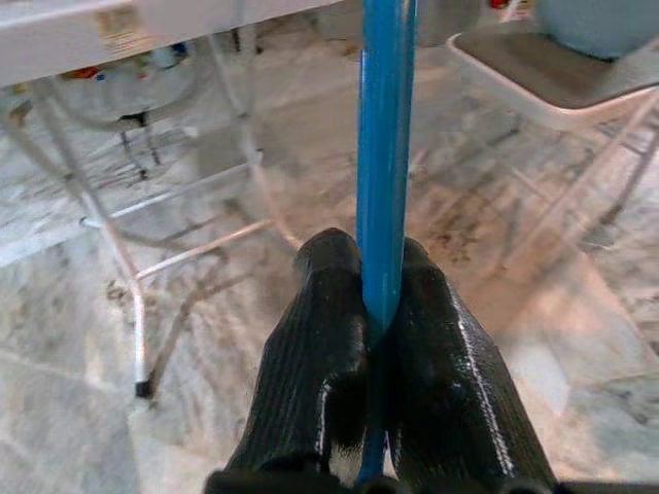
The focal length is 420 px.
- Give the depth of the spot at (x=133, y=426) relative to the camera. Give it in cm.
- 85.0 centimeters
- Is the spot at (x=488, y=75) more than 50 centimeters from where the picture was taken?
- yes
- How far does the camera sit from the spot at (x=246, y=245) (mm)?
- 1124 millimeters
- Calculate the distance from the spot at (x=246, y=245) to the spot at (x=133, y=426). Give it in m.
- 0.490 meters
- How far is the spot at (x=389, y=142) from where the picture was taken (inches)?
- 2.5 inches
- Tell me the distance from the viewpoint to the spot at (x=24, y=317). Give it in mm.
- 1025 millimeters
